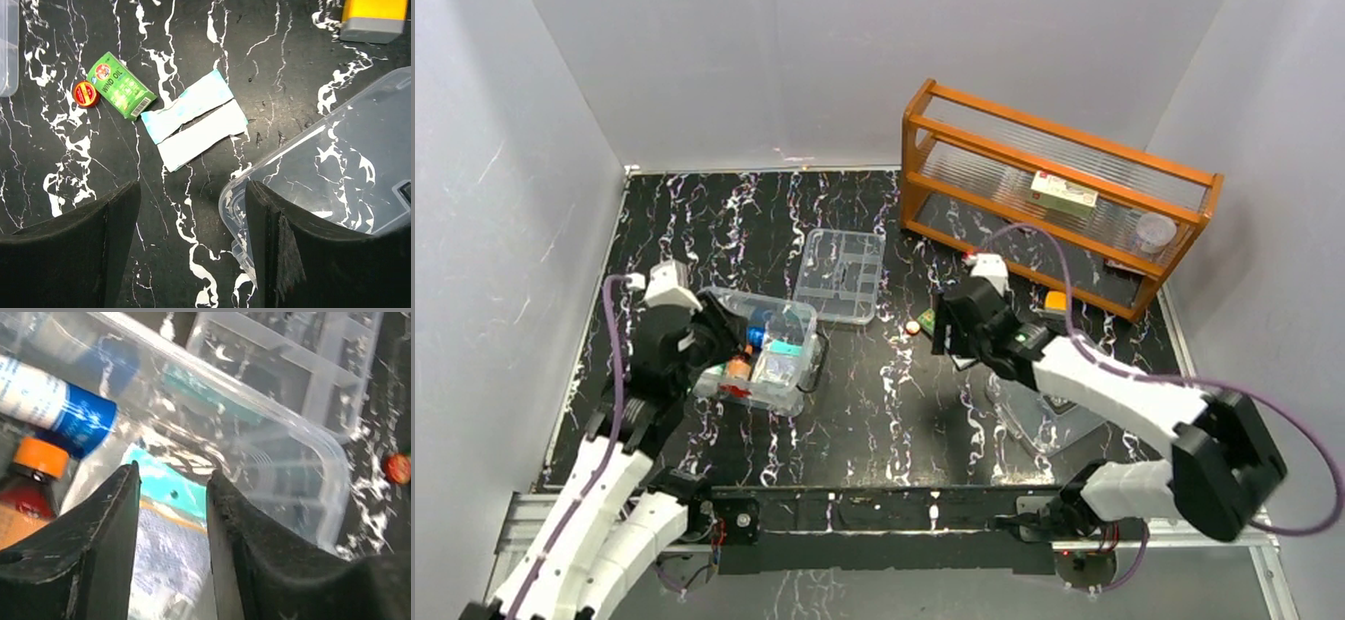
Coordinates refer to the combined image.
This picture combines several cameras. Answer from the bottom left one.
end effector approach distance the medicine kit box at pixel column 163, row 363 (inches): 2.8
